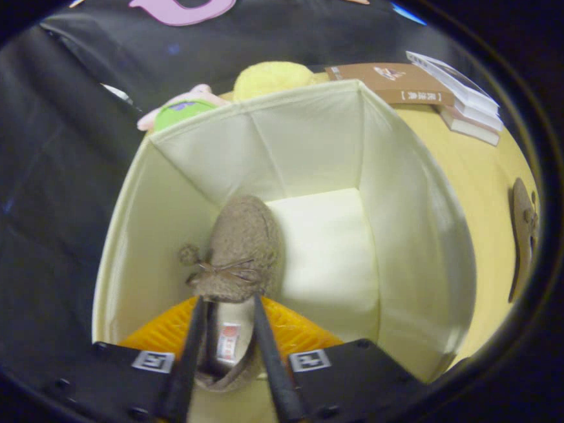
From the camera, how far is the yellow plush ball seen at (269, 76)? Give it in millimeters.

299 mm

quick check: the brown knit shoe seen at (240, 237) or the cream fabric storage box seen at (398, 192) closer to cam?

The cream fabric storage box

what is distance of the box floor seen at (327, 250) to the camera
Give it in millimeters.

234 mm

